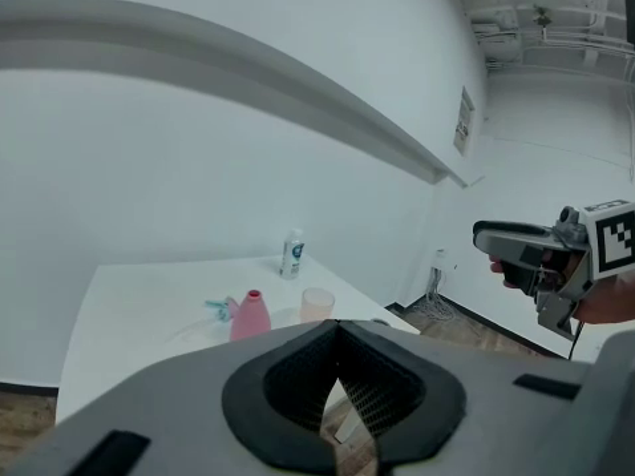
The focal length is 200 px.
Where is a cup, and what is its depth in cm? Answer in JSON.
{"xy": [318, 305], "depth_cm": 43.5}
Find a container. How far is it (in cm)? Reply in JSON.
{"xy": [251, 315], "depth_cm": 31.9}
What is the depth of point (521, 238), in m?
0.159
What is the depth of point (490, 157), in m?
2.064
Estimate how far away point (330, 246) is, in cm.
111.3
